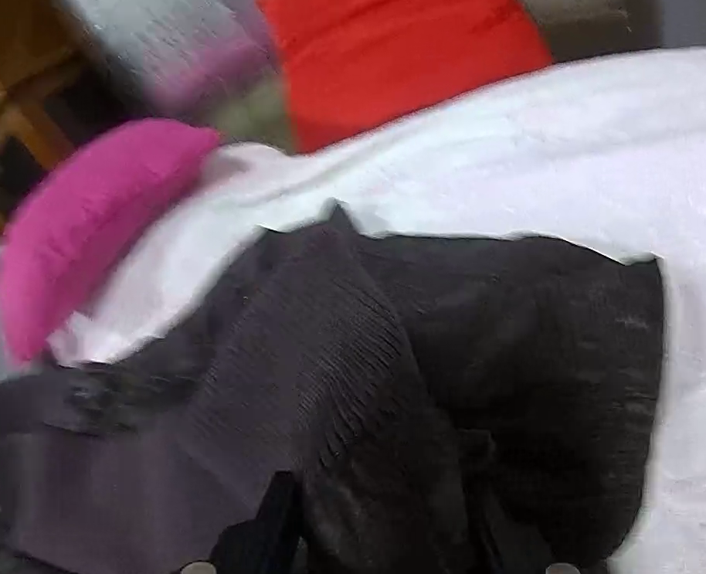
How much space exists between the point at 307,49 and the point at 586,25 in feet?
1.562

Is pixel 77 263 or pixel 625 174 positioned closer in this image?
pixel 625 174

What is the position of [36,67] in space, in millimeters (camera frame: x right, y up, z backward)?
(-674, 499, -775)

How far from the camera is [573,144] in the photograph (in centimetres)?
35.4

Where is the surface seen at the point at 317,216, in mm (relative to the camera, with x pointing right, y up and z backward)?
(-35, 70, -467)

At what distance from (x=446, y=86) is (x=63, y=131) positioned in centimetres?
78.1

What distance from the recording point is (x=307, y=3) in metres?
0.696

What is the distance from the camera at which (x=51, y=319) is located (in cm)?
52.8

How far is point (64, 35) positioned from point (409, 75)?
33.27 inches

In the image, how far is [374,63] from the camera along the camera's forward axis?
0.631 meters

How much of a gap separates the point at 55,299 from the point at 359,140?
0.433m

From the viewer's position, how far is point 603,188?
0.291 meters

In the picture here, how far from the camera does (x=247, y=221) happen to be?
0.565 meters

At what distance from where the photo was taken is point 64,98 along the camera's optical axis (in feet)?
2.772

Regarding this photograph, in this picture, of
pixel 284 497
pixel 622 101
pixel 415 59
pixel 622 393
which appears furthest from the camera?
pixel 415 59

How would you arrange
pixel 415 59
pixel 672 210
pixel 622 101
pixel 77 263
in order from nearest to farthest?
pixel 672 210
pixel 622 101
pixel 77 263
pixel 415 59

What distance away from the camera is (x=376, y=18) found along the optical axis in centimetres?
63.2

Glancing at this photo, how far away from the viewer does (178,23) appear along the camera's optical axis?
810 mm

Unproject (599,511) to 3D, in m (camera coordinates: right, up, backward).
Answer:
(0.074, -0.065, -0.116)

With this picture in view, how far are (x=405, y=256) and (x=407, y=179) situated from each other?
0.164 m

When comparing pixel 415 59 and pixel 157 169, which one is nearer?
pixel 157 169

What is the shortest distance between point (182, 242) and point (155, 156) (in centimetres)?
11.5

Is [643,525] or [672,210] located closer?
[643,525]
